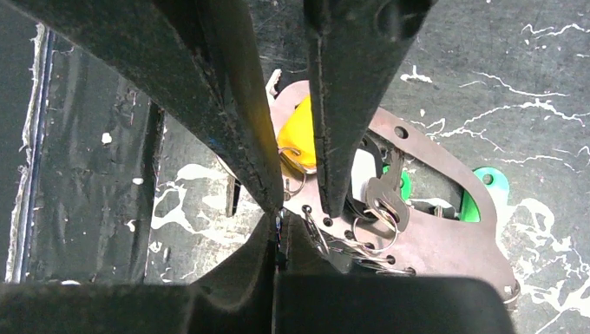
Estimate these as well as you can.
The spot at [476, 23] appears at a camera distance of 19.8 centimetres.
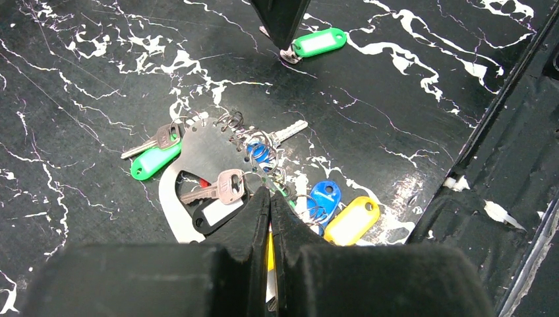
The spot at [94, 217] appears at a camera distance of 22.1 centimetres.
